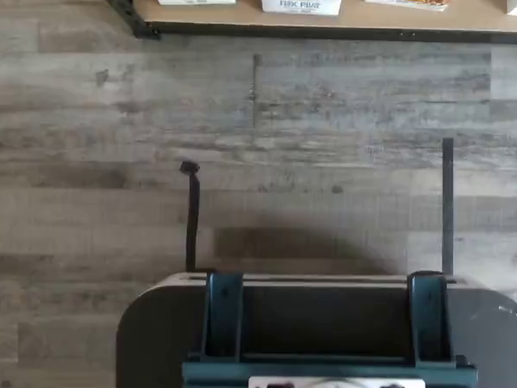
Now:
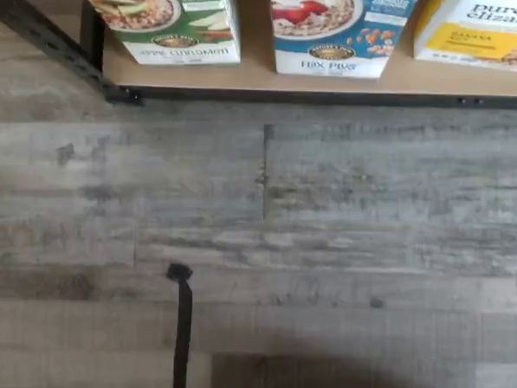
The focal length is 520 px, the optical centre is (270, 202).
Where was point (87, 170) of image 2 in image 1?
[119, 90]
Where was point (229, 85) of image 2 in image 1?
[227, 21]
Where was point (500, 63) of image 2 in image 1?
[425, 4]
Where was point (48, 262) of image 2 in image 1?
[90, 160]
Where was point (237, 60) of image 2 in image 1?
[233, 1]
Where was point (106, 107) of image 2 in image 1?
[132, 41]
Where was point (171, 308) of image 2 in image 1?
[183, 194]
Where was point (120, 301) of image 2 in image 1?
[146, 189]
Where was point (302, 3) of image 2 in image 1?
out of view
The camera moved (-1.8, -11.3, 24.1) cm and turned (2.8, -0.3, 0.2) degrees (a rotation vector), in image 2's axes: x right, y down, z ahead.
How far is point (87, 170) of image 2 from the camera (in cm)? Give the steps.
Same point in image 1: (119, 90)
Lens distortion: small
With the camera's turn undone = (119, 90) rotated by (-2.8, 0.3, -0.2) degrees = (123, 117)
Parallax in y = 117 − 170 = -53 px
Pixels from centre = 117 − 202 = -85 px
Depth = (focal length × move down − pixels from centre × move ahead) ÷ parallax = (520 × (-11.3) − (-85) × 24.1) ÷ (-53) = (-5876 − (-2048.5)) ÷ (-53) = -3827.5 ÷ (-53) = 72.2 cm
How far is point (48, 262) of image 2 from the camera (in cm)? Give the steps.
Same point in image 1: (90, 160)
Lens distortion: small
With the camera's turn undone = (90, 160) rotated by (-2.8, 0.3, -0.2) degrees = (93, 186)
Parallax in y = 186 − 262 = -76 px
Pixels from centre = 186 − 202 = -16 px
Depth = (focal length × move down − pixels from centre × move ahead) ÷ parallax = (520 × (-11.3) − (-16) × 24.1) ÷ (-76) = (-5876 − (-385.6)) ÷ (-76) = -5490.4 ÷ (-76) = 72.2 cm
